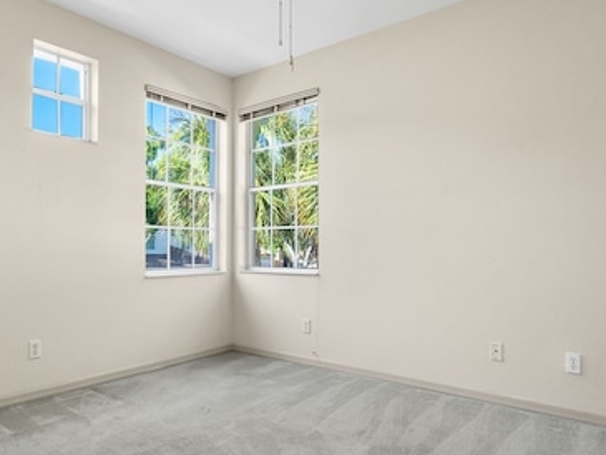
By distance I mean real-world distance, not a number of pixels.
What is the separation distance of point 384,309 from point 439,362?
0.58m

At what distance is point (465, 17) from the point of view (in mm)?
3508

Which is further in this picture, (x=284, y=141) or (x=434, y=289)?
(x=284, y=141)

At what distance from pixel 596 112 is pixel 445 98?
975 mm

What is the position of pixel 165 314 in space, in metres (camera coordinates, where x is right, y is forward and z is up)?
(-1.27, 4.04, -0.80)

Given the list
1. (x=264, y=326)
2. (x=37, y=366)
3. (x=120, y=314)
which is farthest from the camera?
(x=264, y=326)

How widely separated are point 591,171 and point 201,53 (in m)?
3.27

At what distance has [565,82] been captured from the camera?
10.2ft

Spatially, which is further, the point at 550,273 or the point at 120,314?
the point at 120,314

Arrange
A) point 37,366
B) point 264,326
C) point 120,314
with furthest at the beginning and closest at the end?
point 264,326 → point 120,314 → point 37,366

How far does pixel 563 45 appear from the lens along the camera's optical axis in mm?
3137

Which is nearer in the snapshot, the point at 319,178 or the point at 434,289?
the point at 434,289

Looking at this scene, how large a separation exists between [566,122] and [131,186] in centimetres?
326

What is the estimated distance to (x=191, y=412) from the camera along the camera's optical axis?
2901 millimetres

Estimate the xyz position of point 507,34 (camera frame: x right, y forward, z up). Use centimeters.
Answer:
(140, 334, 134)

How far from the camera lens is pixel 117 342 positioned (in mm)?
3627

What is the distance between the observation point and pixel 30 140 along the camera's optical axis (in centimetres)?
313

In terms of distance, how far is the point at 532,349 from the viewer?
3139 millimetres

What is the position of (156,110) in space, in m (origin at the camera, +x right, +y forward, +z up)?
(-1.37, 4.16, 1.08)

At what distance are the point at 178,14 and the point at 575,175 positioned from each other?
301cm

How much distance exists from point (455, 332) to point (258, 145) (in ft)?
8.74

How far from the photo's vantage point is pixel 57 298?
3.25m

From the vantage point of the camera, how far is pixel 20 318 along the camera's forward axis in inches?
119
